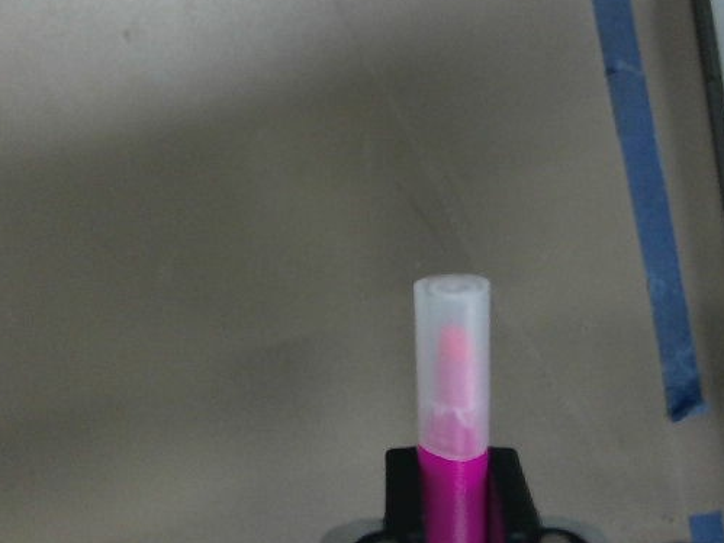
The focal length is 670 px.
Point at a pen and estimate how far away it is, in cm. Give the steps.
Pixel: (450, 302)
Edge pixels: (420, 434), (488, 434)
Size in the image = 488 − 420 = 68 px
Actual size ≈ 1.5 cm
Distance = focal length × actual size / size in the image = 670 × 1.5 / 68 = 14.8 cm
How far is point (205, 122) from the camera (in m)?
0.182
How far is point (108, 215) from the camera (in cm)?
18.6
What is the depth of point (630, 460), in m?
0.199
